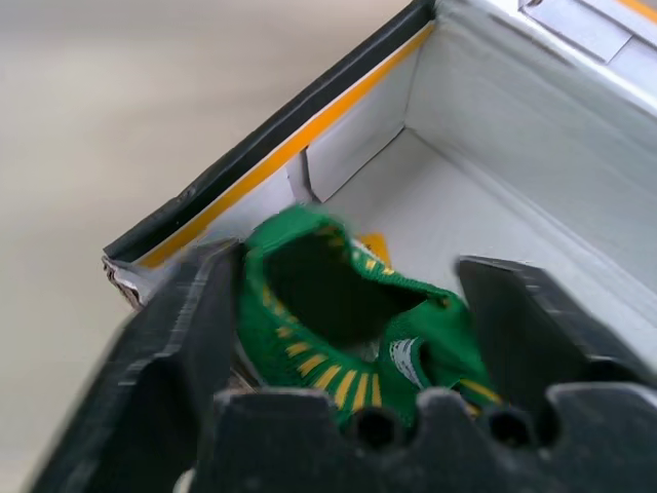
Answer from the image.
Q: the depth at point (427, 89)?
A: about 16.1 centimeters
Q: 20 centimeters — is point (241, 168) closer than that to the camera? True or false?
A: true
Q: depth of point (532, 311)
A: about 7.2 centimeters
